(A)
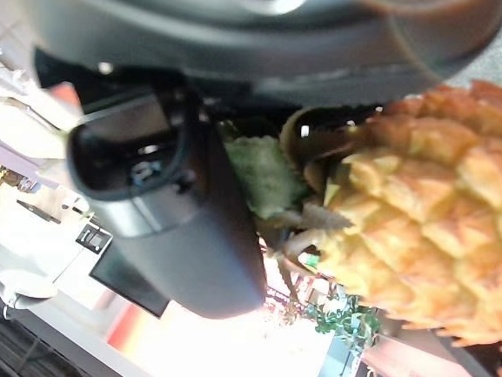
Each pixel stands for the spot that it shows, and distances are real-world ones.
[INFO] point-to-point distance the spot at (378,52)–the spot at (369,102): 15 mm
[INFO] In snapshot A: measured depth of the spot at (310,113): 89 mm
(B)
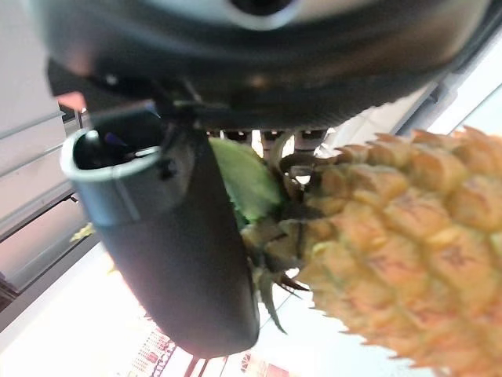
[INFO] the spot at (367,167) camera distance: 79 mm
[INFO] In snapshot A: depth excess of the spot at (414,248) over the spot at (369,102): 21 mm
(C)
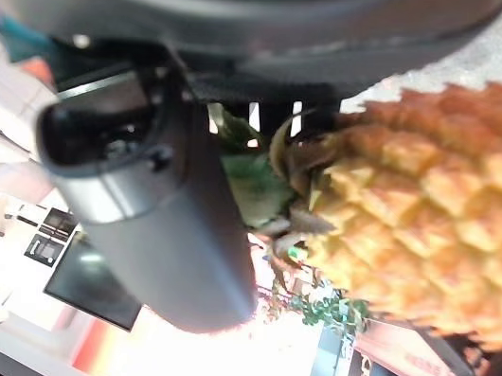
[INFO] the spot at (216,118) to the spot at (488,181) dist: 98 mm
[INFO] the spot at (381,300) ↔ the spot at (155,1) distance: 124 mm
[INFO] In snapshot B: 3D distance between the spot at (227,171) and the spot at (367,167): 48 mm
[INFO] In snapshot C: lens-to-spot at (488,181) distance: 91 mm
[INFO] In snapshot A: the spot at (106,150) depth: 62 mm
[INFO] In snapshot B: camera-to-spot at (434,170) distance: 70 mm
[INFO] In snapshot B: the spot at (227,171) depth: 86 mm
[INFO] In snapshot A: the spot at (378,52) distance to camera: 47 mm
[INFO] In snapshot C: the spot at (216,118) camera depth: 117 mm
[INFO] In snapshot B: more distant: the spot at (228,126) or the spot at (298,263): The spot at (298,263)
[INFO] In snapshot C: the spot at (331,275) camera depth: 127 mm
